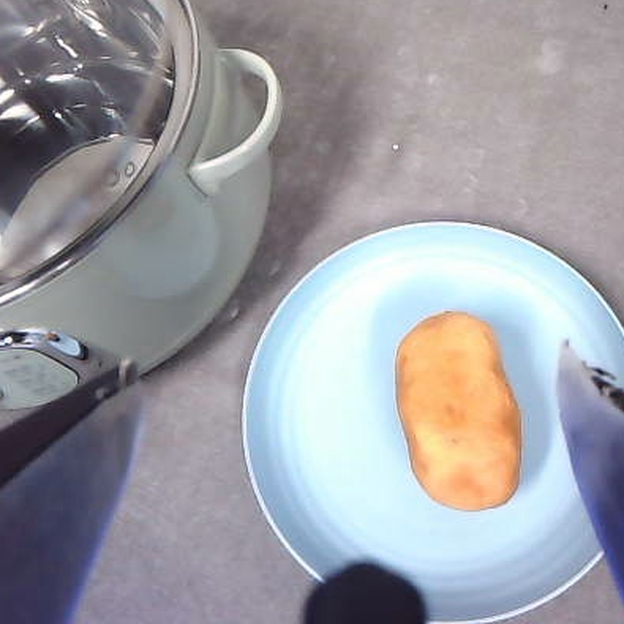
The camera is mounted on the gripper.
To group a napkin with the steamer at <217, 215>, which side of the photo, right or left, should it be placed on?
left
Would a line sliding down from the top of the photo reach the steamer at <217, 215> before the lid at <11, 87>?
no
From the camera's view, which way should the gripper move to get away from the lid at <11, 87>: left or right?
right
Reading the scene left to right like a line of text, which comes first, the steamer at <217, 215> or the lid at <11, 87>?
the lid
